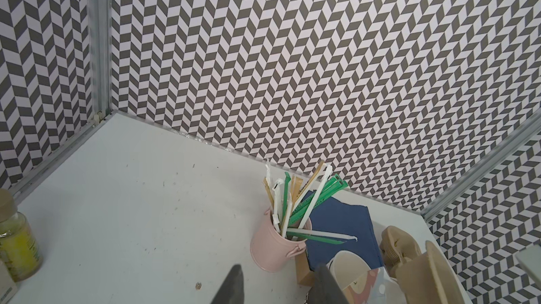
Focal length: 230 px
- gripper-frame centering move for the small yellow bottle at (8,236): left 31.3cm, down 12.8cm
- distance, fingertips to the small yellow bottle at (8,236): 36.4cm
